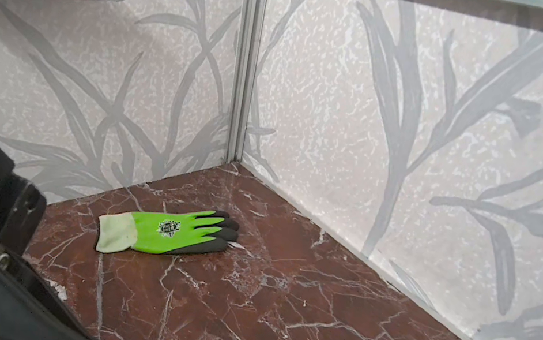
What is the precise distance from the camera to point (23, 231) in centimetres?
13.4

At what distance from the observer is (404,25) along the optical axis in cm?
64.4

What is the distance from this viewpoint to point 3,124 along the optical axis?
2.027 ft

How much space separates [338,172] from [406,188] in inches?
5.10

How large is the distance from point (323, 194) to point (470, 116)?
0.279 m

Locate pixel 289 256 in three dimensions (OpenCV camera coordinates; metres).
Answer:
(0.026, 0.139, 0.662)

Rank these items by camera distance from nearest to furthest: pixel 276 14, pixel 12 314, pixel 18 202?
pixel 12 314 < pixel 18 202 < pixel 276 14

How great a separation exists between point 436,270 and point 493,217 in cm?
11.0

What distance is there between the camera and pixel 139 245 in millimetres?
595

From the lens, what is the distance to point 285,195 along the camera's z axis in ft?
2.729

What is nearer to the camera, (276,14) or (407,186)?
(407,186)

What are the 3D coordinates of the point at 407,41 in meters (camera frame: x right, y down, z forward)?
(0.183, -0.163, 0.645)

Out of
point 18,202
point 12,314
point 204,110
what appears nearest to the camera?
point 12,314

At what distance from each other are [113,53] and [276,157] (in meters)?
0.384

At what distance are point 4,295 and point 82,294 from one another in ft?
1.575

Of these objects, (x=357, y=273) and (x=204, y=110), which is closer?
(x=357, y=273)

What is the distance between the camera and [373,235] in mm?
721

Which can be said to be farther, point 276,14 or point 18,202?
point 276,14

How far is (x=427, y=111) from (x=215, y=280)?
0.381 metres

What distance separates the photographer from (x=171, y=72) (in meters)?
0.794

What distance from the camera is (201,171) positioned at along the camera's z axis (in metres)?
0.856

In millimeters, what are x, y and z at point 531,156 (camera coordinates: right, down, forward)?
(302, -7, 549)

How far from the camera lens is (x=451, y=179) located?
61.9 cm
